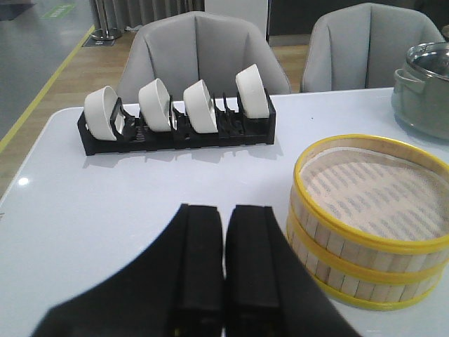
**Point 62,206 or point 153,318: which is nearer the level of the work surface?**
point 62,206

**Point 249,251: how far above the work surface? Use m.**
~0.354 metres

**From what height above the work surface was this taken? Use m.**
~0.427 metres

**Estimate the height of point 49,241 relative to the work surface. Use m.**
~0.000 metres

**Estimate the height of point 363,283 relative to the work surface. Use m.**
~0.049 metres

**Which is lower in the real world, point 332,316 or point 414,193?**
point 414,193

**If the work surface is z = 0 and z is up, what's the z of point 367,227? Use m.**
~0.105 metres

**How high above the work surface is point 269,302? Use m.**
~0.359 metres

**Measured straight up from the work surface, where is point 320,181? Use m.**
~0.103 metres

